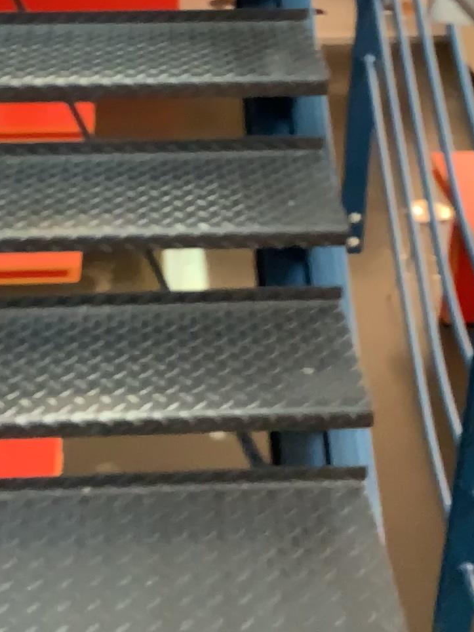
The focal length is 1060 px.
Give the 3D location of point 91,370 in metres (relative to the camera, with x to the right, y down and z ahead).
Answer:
(-0.25, 0.09, 1.83)

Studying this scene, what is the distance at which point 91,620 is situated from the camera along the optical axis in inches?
63.4

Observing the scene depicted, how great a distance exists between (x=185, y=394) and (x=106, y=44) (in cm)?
77

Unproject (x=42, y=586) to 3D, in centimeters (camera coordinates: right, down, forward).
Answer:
(-30, 41, 166)

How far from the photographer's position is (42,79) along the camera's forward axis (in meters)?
2.05

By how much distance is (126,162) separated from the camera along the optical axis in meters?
2.07

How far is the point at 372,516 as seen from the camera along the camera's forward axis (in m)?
1.79

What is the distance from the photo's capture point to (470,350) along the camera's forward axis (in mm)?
1344

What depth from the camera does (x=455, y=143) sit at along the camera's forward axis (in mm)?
1397

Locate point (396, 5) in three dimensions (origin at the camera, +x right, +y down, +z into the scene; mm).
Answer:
(250, -482, 1622)

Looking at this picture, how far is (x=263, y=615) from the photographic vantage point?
1628mm

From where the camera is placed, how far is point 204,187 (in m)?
2.01

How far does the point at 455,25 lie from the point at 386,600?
0.86 meters

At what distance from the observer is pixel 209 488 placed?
1.85 m
